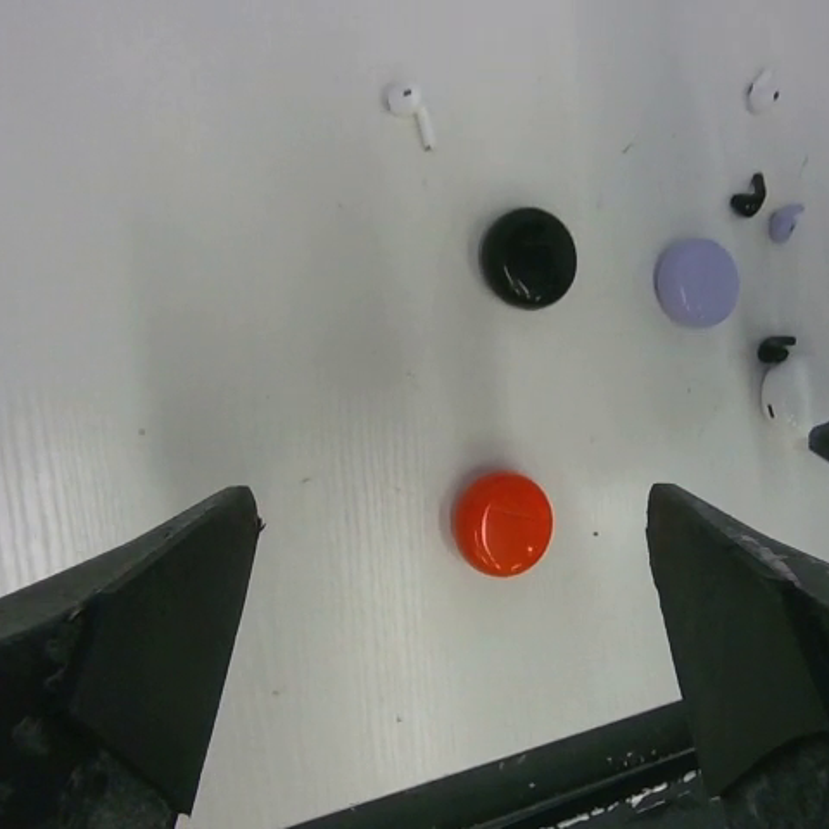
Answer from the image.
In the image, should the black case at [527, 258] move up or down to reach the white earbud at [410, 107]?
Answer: up
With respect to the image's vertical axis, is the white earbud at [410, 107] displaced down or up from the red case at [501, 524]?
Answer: up
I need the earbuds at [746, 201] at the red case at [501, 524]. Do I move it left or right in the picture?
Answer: left
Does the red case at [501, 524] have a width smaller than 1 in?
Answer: no
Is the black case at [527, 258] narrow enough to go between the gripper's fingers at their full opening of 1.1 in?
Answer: no
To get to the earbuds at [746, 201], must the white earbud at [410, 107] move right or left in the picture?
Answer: right
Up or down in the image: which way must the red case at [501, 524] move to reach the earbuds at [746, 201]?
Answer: up
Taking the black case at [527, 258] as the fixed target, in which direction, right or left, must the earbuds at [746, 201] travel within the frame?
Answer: left
